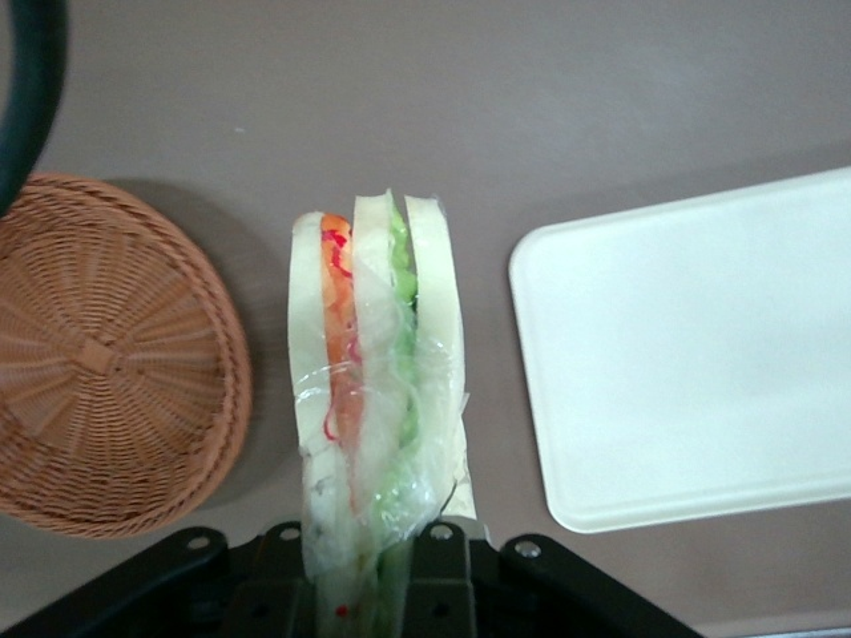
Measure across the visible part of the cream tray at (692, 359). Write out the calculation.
Physical size ≈ 27.1 cm
Edges: (676, 201), (720, 515)
Size in the image = √((720 − 676)² + (515 − 201)²) = 317 px
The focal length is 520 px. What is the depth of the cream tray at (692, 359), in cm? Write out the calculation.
Distance = focal length × physical size / size in the image = 520 × 27.1 / 317 = 44.5 cm
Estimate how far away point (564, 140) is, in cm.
39.2
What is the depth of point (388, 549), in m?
0.113
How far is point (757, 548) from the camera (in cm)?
45.3
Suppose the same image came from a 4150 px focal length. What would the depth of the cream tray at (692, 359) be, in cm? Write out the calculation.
Distance = focal length × physical size / size in the image = 4150 × 27.1 / 317 = 354.8 cm
